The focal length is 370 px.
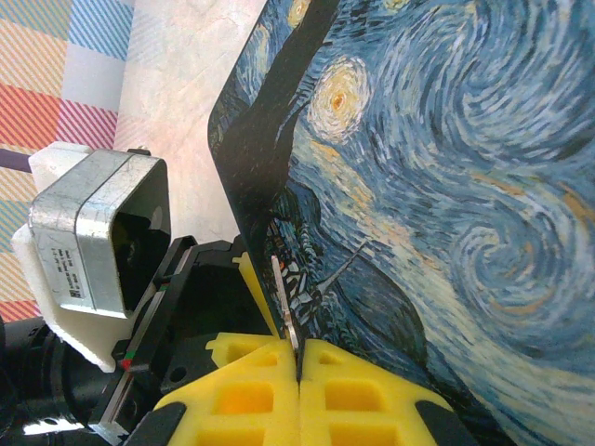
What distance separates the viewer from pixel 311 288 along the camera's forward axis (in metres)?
0.105

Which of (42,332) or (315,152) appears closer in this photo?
(315,152)

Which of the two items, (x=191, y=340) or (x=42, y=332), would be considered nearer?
(x=191, y=340)

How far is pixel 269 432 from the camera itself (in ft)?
0.187

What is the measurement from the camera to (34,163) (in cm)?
12.0

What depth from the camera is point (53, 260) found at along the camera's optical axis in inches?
3.98

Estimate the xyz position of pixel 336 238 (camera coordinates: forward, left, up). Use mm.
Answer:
(99, -12, -4)

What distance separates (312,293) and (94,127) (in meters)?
0.647

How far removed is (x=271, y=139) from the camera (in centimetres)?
12.4

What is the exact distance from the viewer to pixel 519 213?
0.211 ft

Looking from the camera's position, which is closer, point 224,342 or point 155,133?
point 224,342

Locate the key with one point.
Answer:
[286,313]

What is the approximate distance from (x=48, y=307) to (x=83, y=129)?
1.970 ft

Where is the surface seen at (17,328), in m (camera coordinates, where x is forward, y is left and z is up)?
(0.167, 0.127, -0.048)

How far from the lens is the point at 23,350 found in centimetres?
15.9

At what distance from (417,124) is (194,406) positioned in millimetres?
73

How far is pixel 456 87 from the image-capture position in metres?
0.075

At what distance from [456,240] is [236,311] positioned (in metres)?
0.124
